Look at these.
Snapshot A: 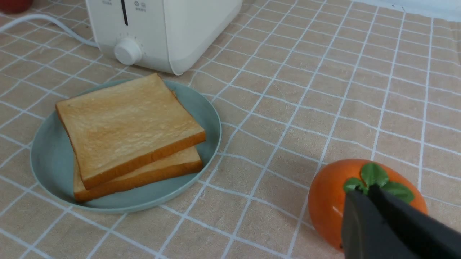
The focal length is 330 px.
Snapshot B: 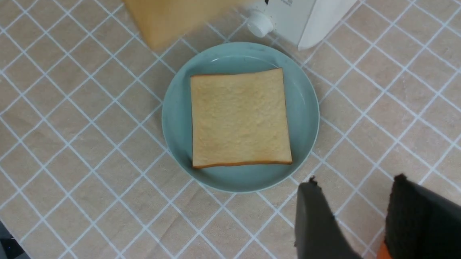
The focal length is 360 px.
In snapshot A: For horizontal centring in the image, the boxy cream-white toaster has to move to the right.
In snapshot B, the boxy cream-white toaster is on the right.
